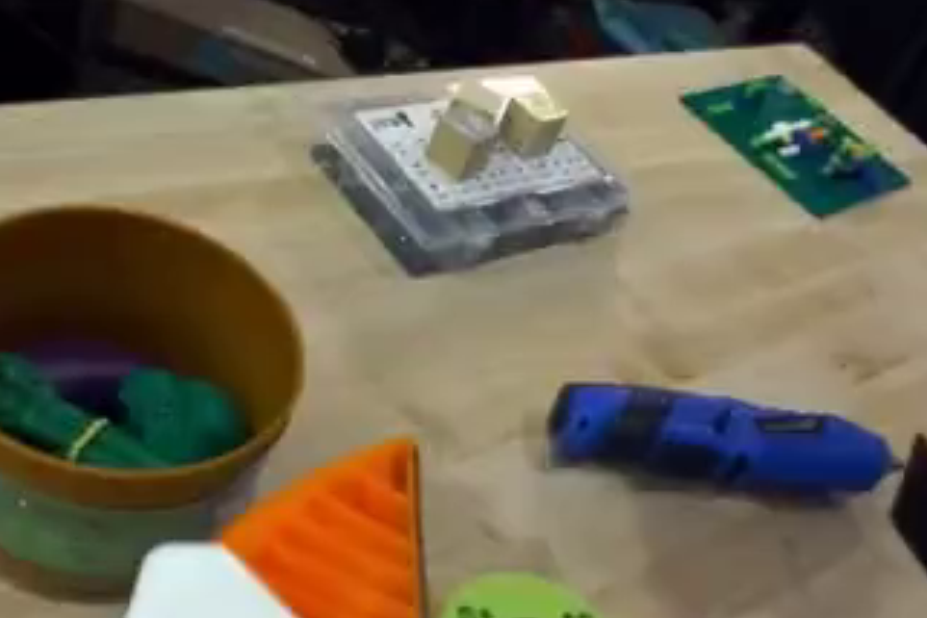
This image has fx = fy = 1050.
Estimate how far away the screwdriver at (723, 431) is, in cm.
60.0
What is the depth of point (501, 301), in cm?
69.0
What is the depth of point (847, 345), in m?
0.773
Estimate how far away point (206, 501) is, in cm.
39.4
